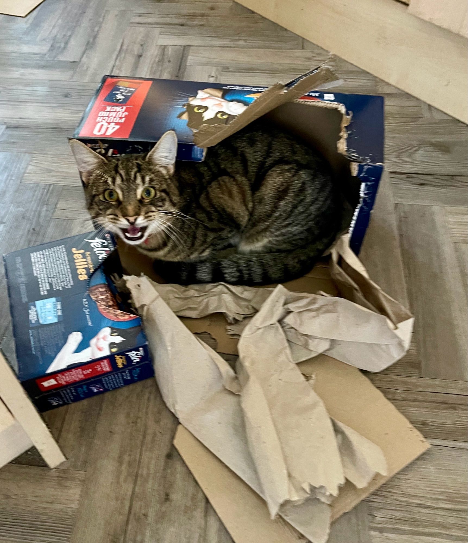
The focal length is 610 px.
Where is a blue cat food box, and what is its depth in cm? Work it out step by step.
Location: (222, 107)
Edges: (90, 102), (381, 148)
Span in the image = √((381 - 90)² + (148 - 102)²) = 295 px
Real span ≈ 39.0 cm
Distance = focal length × real span / span in the image = 610 × 39.0 / 295 = 80.6 cm
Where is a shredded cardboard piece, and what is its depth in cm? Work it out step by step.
Location: (265, 106)
Edges: (194, 142), (332, 71)
Span in the image = √((332 - 194)² + (142 - 71)²) = 155 px
Real span ≈ 18.4 cm
Distance = focal length × real span / span in the image = 610 × 18.4 / 155 = 72.4 cm
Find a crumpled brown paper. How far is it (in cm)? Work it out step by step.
Location: (259, 404)
Edges: (127, 283), (335, 493)
Span in the image = √((335 - 127)² + (493 - 283)²) = 296 px
Real span ≈ 35.2 cm
Distance = focal length × real span / span in the image = 610 × 35.2 / 296 = 72.5 cm
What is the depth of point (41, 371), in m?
0.710
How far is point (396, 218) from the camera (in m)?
0.975
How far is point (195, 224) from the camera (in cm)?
83.7
